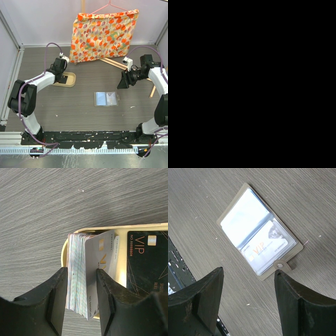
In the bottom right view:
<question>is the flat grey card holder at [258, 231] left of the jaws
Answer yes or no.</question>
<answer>no</answer>
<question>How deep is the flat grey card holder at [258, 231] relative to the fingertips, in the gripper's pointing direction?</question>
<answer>approximately 126 millimetres</answer>
